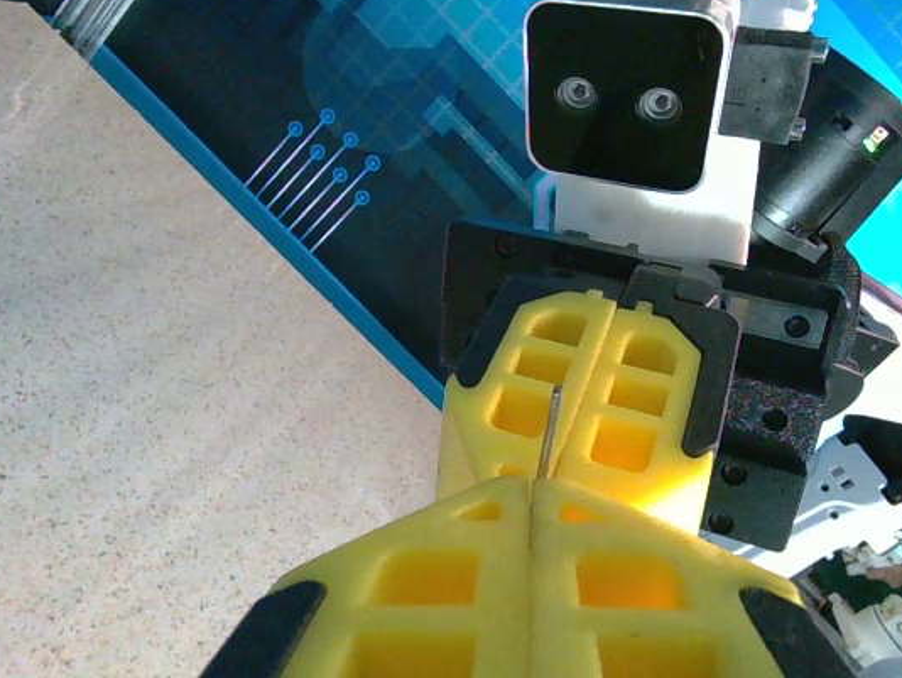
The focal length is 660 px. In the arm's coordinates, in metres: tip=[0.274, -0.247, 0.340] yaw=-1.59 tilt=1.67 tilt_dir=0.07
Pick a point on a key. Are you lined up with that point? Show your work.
Key: at (554, 404)
Going straight down, the gripper lands: below the image
Gap right in the image ≈ 0.001 m
Gap up in the image ≈ 0.023 m
Image right, in the arm's axes = (cos(yaw), sin(yaw)) = (cos(-1.59), sin(-1.59)) = (-0.019, -1.000)
Image up, in the arm's axes = (-sin(yaw), cos(yaw)) = (1.000, -0.019)
Move = gap right · image right + gap up · image up = 0.001 · (-0.019, -1.000) + 0.023 · (1.000, -0.019) = (0.023, -0.001) m
New position = tip + move = (0.274, -0.247) + (0.023, -0.001) = (0.297, -0.248) m
Distance to move = √(0.023² + (-0.001)²) = 0.023 m
Lined up (within 0.02 m)? 0.023 ≥ 0.02, so no
